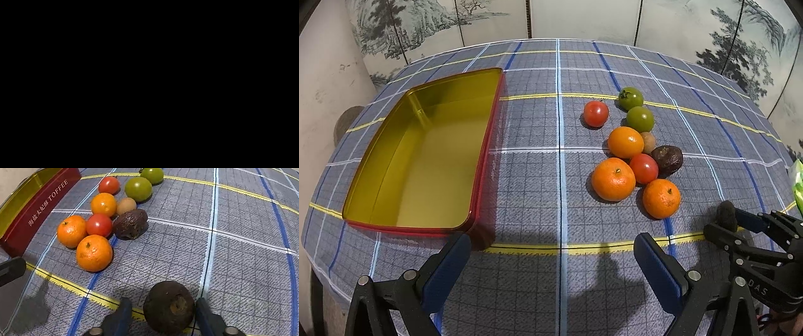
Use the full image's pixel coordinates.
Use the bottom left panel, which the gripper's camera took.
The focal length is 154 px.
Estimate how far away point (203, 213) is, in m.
0.186
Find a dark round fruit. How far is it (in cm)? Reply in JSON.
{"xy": [168, 307], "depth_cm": 10.1}
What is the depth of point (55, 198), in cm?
22.0
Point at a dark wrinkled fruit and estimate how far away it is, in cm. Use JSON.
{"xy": [129, 223], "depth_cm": 14.6}
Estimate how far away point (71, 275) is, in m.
0.147
